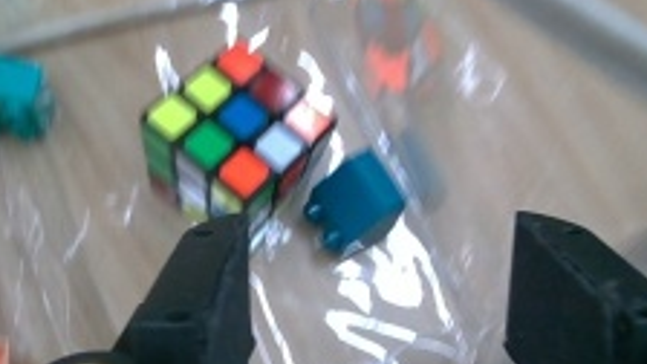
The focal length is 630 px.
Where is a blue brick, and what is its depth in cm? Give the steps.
Location: (350, 200)
Edges: (319, 224), (395, 182)
Apparent span = √((395 - 319)² + (224 - 182)²) = 87 px
Real span ≈ 3.9 cm
Depth = focal length × real span / apparent span = 630 × 3.9 / 87 = 28.2 cm
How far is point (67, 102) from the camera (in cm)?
29.9
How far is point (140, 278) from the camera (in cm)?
27.2
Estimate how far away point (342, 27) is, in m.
0.349
